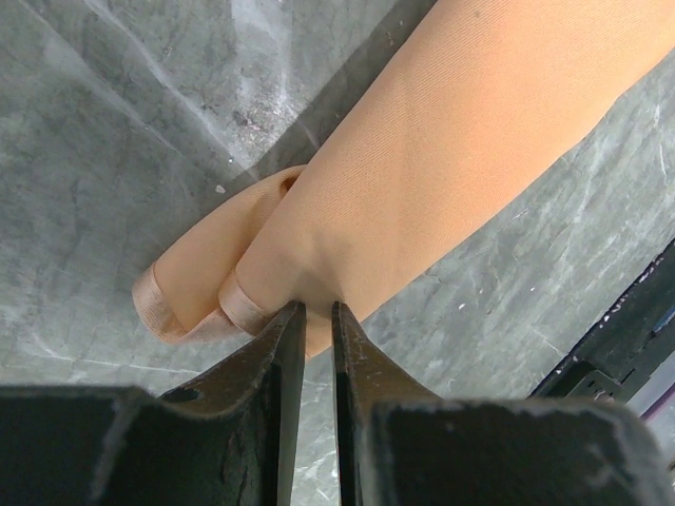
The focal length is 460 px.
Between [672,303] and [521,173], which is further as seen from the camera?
[672,303]

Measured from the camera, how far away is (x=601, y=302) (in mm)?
265

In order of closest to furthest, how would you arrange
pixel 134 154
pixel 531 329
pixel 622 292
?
pixel 134 154
pixel 531 329
pixel 622 292

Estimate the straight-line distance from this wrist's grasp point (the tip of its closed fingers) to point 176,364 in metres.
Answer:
0.05

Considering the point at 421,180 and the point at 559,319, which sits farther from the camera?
the point at 559,319

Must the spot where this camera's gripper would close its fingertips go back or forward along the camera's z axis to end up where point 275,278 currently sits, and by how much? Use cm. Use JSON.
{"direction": "back", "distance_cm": 2.2}

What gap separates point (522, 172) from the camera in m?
0.14

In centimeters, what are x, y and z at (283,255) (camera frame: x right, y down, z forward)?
(-1.5, 0.1, 12.6)

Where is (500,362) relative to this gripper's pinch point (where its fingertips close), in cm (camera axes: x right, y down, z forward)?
(9.6, 4.1, 9.9)

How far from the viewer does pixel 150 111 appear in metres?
0.11

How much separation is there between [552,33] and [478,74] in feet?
0.08

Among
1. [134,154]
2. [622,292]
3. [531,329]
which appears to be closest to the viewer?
[134,154]

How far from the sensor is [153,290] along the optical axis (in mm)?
129

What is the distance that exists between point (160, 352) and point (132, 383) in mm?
15

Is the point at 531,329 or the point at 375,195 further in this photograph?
the point at 531,329

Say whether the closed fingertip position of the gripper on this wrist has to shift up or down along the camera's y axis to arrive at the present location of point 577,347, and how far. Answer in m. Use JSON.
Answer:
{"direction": "down", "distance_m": 0.040}

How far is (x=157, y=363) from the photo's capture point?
0.496 ft

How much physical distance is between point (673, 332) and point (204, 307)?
1.117 feet

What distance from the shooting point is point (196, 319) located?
0.13 meters

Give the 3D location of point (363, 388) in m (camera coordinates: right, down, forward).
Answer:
(0.004, 0.023, 0.078)

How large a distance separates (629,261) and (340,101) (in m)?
0.21

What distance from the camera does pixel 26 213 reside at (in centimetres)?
11.2

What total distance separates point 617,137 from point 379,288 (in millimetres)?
133

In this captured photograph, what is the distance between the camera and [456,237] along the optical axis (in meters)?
0.15

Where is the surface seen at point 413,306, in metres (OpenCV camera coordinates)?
(0.032, 0.023, 0.193)

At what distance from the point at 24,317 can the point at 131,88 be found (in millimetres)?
70

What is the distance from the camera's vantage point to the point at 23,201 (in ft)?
0.36
